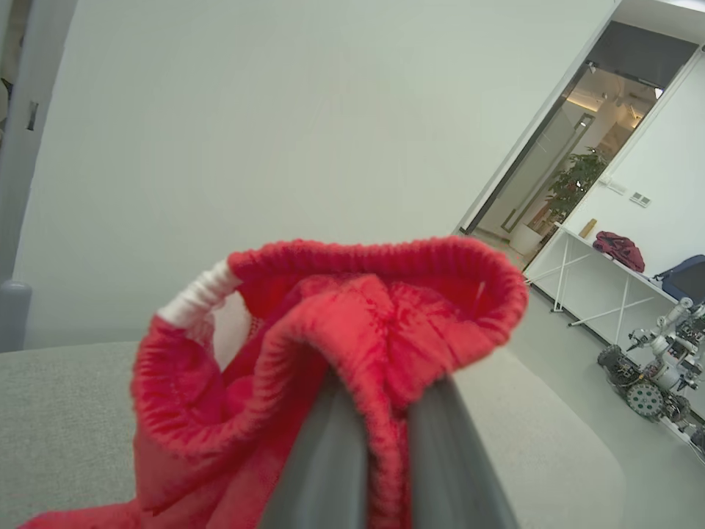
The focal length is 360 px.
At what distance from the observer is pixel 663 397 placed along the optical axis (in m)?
2.33

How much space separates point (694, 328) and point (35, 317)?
3603 mm

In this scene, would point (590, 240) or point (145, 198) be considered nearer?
point (145, 198)

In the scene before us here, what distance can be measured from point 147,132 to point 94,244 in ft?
0.65

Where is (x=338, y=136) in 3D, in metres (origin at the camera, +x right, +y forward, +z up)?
(-0.026, 0.676, 0.239)

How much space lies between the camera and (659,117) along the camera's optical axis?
3.11 metres

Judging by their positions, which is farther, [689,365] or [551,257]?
[551,257]

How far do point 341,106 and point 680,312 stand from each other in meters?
3.29

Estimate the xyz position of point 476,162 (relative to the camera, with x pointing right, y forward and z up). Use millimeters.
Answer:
(338, 958, 275)

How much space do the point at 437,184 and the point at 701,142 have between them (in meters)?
3.51

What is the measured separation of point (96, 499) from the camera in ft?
0.85

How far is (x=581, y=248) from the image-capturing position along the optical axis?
349.9 cm

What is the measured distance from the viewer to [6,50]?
0.39 metres

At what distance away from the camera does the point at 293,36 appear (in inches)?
20.72

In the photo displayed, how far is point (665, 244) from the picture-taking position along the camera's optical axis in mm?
2992

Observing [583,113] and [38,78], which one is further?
[583,113]

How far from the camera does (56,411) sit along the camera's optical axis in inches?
11.83

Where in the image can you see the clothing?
(346, 317)
